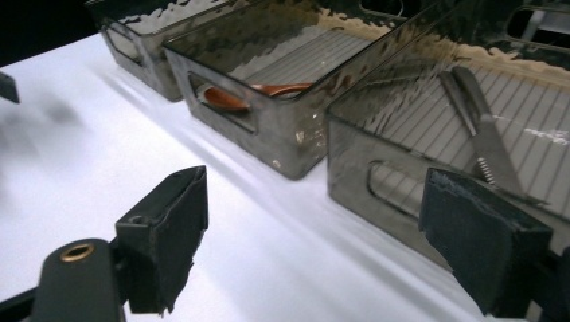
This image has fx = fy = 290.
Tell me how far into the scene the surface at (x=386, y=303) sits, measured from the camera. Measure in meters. 0.162 meters
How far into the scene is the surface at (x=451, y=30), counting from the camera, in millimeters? 287 millimeters
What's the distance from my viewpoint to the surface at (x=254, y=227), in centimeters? 20.4 centimeters
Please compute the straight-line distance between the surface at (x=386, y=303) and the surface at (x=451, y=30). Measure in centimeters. 26.7 centimeters
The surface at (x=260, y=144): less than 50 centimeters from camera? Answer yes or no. yes
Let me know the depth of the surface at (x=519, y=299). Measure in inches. 2.6 inches
